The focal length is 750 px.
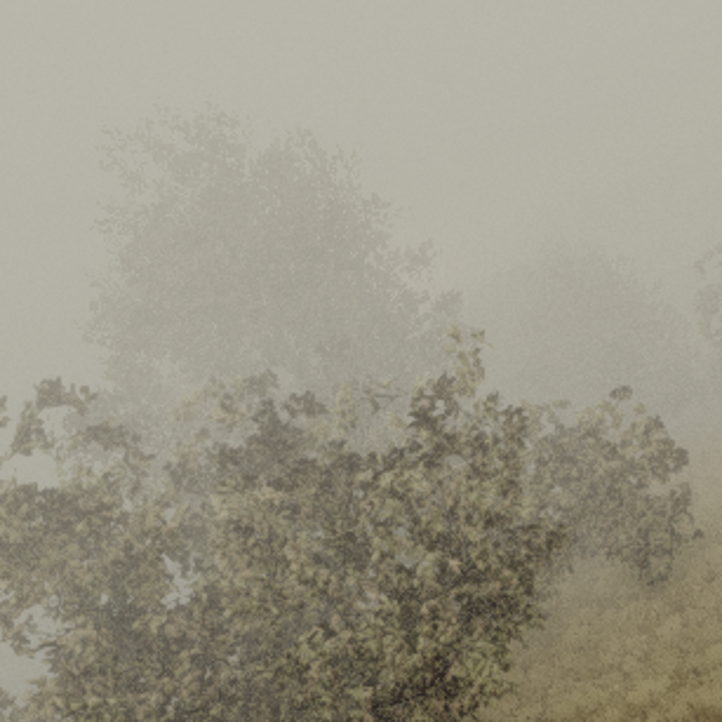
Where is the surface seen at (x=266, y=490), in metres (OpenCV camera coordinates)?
(-1.18, 1.78, 10.41)

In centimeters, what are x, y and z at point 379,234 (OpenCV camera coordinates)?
(89, -441, 2767)

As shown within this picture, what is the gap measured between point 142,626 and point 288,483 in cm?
338

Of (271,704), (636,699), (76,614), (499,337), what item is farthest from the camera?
(499,337)

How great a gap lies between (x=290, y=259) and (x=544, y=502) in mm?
13365

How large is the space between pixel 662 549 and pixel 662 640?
3.44m

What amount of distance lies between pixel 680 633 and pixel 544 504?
358 cm

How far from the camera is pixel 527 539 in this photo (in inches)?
383

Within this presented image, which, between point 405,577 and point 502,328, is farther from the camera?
point 502,328

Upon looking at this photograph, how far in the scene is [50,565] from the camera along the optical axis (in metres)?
11.3

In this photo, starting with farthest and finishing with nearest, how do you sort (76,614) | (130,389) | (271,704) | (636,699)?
(130,389), (271,704), (76,614), (636,699)

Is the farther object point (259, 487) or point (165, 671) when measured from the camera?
point (165, 671)

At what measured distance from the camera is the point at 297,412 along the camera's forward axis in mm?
12071

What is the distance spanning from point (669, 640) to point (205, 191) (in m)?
19.7

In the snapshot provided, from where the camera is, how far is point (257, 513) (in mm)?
10315

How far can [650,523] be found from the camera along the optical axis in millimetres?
13428

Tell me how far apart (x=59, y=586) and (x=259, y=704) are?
3.69m

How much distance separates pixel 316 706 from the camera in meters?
9.80

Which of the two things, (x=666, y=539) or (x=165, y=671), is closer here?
(x=165, y=671)
